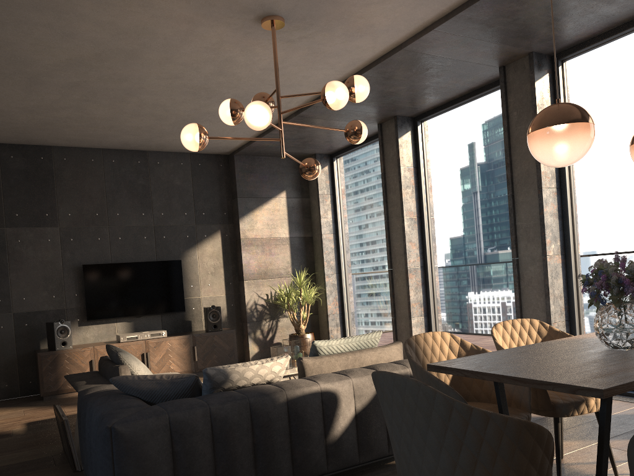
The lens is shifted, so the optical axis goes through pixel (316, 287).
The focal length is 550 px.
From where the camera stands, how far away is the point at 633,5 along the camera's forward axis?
4.07 metres

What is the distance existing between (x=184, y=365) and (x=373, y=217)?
10.5 ft

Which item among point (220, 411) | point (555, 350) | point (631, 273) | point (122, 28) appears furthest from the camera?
point (122, 28)

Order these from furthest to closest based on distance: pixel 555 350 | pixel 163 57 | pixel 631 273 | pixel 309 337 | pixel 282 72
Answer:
pixel 309 337, pixel 282 72, pixel 163 57, pixel 555 350, pixel 631 273

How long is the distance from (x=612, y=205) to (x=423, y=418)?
3811 mm

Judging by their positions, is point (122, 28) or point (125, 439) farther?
point (122, 28)

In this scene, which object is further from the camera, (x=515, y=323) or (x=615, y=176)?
(x=615, y=176)

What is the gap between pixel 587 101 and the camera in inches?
186

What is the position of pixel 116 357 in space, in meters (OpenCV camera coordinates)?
(-1.35, 0.46, 3.68)

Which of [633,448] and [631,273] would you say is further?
[631,273]

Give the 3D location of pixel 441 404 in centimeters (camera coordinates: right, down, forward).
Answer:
(37, 34, 161)

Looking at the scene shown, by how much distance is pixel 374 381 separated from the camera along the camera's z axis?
1891mm

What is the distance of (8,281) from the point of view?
6552 millimetres

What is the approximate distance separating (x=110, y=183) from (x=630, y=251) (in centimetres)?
601

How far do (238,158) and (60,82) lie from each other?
3.22 meters

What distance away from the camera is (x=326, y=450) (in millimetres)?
3011

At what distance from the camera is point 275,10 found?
12.6ft

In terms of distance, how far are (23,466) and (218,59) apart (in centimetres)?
349

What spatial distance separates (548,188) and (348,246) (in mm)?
3586

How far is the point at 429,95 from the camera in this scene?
5808 millimetres

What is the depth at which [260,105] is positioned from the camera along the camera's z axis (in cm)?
354

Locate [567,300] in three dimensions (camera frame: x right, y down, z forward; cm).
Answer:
(228, 12, 498)

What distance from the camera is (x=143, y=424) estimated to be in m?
2.52
